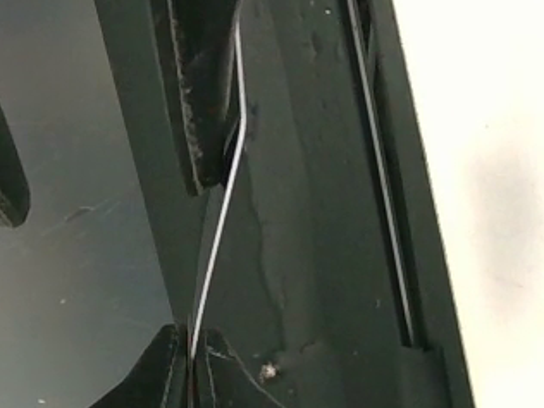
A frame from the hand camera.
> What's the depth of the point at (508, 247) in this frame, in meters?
It's roughly 0.314 m from the lens.
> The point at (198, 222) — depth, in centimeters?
That's 37.6 cm.
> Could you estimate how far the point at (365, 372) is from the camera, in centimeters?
Depth: 35.5 cm.
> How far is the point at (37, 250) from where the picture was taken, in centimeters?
Looks like 43.0 cm.
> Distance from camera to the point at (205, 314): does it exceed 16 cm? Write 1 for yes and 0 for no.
1
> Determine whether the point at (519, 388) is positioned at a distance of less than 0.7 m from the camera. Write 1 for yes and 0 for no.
1
